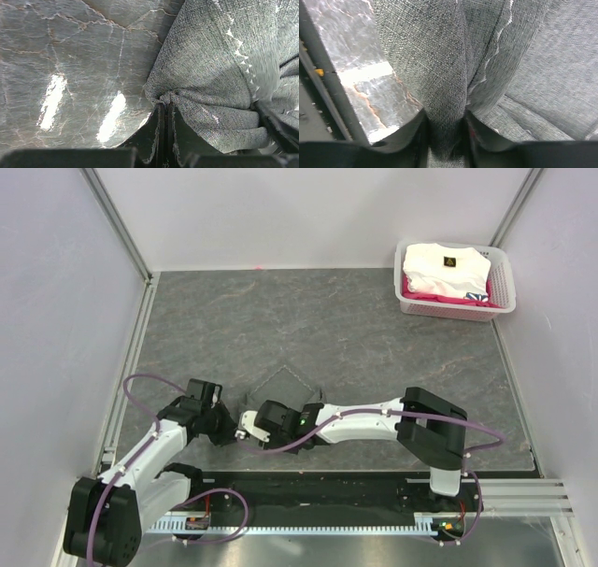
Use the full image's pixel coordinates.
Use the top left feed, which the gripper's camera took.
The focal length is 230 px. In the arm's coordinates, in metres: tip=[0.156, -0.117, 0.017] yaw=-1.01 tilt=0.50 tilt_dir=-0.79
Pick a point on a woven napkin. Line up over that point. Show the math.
Woven napkin: pixel (225, 68)
Where the gripper would land: (157, 95)
Error right in the picture ~ 0.046 m
Error up in the picture ~ 0.013 m
Picture right, in the arm's axes = (cos(yaw), sin(yaw)) = (cos(-1.01), sin(-1.01)) = (0.532, -0.847)
Picture up, in the arm's axes = (-sin(yaw), cos(yaw)) = (0.847, 0.532)
Move = error right * picture right + error up * picture up = 0.046 * (0.532, -0.847) + 0.013 * (0.847, 0.532) = (0.035, -0.032) m
New position = tip + move = (0.156, -0.117) + (0.035, -0.032) = (0.191, -0.149) m
Length of the move = sqrt(0.035**2 + (-0.032)**2) = 0.047 m
Already lined up (within 0.02 m)? 0.047 >= 0.02, so no
